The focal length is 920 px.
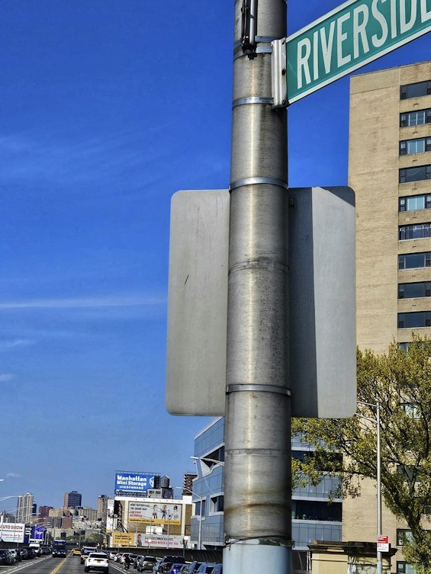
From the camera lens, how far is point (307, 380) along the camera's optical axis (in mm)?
3873

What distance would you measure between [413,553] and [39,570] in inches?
1841

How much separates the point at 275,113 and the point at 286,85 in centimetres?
12

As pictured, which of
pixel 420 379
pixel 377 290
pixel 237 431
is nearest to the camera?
pixel 237 431

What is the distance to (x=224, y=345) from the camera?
153 inches

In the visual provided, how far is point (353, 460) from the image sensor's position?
4165 cm

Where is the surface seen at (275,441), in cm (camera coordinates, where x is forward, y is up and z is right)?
(353, -59, 23)

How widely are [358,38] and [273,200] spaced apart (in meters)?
0.72

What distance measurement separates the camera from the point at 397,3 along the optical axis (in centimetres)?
367

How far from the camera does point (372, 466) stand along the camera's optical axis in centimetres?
3899

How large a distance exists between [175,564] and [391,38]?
68.6 m

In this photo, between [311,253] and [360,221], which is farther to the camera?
[360,221]

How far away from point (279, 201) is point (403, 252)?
76.5m

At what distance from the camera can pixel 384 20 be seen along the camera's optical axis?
12.1 feet

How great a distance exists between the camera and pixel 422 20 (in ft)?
11.8

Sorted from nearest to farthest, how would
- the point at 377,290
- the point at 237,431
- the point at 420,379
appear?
the point at 237,431
the point at 420,379
the point at 377,290

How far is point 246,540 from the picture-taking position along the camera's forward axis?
135 inches

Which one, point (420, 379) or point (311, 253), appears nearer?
point (311, 253)

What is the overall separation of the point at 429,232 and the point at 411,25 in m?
76.8

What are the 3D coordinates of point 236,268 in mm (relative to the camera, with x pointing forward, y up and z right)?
(3793, 75, 83)

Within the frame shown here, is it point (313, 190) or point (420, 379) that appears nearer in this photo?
point (313, 190)

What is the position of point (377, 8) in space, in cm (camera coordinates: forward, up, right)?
(372, 110, 64)

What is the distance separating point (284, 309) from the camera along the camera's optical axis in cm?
374
